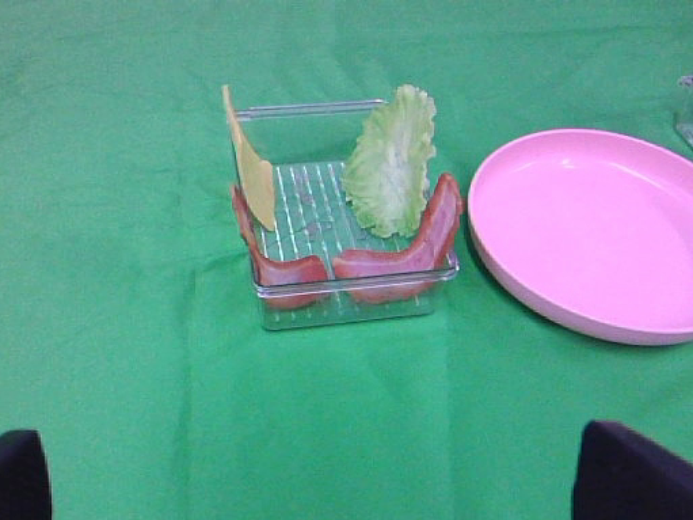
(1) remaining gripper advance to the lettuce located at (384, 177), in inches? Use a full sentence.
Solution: Measured along the approach axis, the fingertips are short of the lettuce located at (384, 177) by 15.4 inches.
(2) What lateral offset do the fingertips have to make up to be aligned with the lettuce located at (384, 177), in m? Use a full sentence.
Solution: Compared with the fingertips, the lettuce located at (384, 177) sits off to the side by 0.060 metres to the right.
